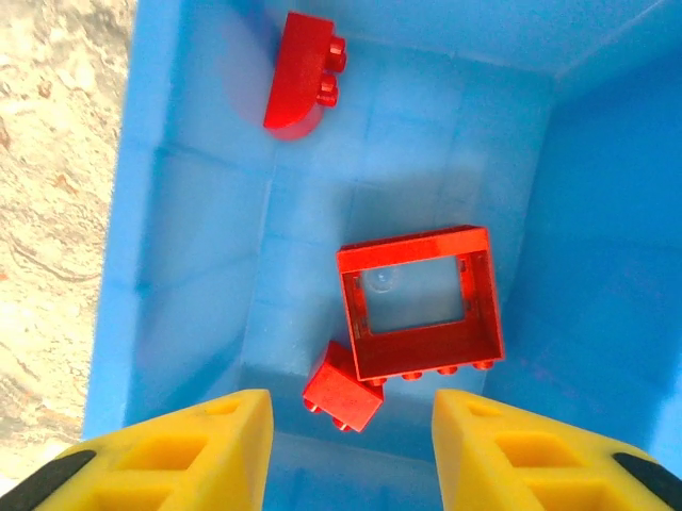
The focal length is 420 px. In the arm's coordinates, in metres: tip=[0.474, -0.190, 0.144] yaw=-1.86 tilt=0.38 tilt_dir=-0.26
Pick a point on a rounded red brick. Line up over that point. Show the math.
Rounded red brick: pixel (302, 75)
Going straight down, the gripper lands at: (355, 321)
Gap right in the image ~ -0.020 m
Gap up in the image ~ 0.103 m
Image right, in the arm's axes = (cos(yaw), sin(yaw)) = (cos(-1.86), sin(-1.86)) = (-0.285, -0.958)
Image up, in the arm's axes = (-sin(yaw), cos(yaw)) = (0.958, -0.285)
Move = gap right * image right + gap up * image up = -0.020 * (-0.285, -0.958) + 0.103 * (0.958, -0.285) = (0.104, -0.010) m
New position = tip + move = (0.474, -0.190) + (0.104, -0.010) = (0.578, -0.200) m
Distance to move = sqrt(0.104**2 + (-0.010)**2) = 0.104 m
Lined up before moving (within 0.02 m)? 0.104 >= 0.02, so no
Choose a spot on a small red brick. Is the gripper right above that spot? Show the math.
Small red brick: pixel (342, 386)
Going straight down, the gripper lands at: (355, 321)
Gap right in the image ~ -0.005 m
Gap up in the image ~ -0.028 m
Image right, in the arm's axes = (cos(yaw), sin(yaw)) = (cos(-1.86), sin(-1.86)) = (-0.285, -0.958)
Image up, in the arm's axes = (-sin(yaw), cos(yaw)) = (0.958, -0.285)
Move = gap right * image right + gap up * image up = -0.005 * (-0.285, -0.958) + (-0.028) * (0.958, -0.285) = (-0.025, 0.013) m
New position = tip + move = (0.474, -0.190) + (-0.025, 0.013) = (0.449, -0.177) m
Distance to move = sqrt((-0.025)**2 + 0.013**2) = 0.028 m
Lined up (within 0.02 m)? 0.028 >= 0.02, so no
